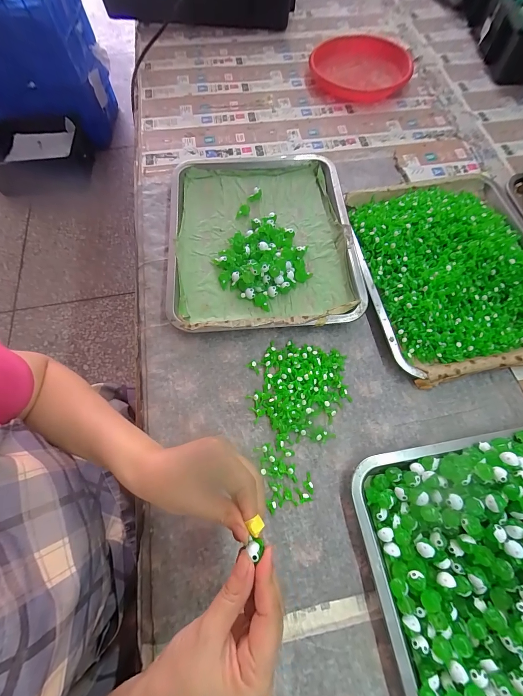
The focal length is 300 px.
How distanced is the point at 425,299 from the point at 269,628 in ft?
1.18

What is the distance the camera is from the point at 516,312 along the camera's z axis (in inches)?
15.32

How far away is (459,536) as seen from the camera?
0.28m

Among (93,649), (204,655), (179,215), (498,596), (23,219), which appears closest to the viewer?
(204,655)

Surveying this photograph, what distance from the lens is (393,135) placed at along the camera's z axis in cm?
53.7

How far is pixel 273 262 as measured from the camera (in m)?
0.41

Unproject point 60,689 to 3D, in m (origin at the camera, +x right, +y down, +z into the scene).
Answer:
(-0.134, 0.227, 0.201)

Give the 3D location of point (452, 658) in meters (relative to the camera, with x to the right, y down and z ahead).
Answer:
(0.163, 0.265, 0.259)

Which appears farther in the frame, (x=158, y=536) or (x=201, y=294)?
(x=201, y=294)

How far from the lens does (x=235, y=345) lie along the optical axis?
39.3 cm

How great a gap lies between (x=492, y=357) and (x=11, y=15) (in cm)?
213.9

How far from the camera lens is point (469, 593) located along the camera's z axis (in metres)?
0.27

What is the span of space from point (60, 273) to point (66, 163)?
0.59 meters

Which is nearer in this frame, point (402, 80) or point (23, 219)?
point (402, 80)

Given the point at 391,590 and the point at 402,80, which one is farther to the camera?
the point at 402,80

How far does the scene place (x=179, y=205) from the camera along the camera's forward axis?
454mm

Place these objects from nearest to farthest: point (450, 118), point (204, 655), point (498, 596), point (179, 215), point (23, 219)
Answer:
point (204, 655), point (498, 596), point (179, 215), point (450, 118), point (23, 219)

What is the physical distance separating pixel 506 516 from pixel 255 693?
9.92 inches

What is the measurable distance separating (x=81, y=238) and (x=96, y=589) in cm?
151.0

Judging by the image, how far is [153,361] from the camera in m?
0.38

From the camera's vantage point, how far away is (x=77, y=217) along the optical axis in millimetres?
1503

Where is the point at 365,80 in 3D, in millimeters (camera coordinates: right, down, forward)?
(198, -509, 576)

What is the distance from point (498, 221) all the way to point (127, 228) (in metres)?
1.42
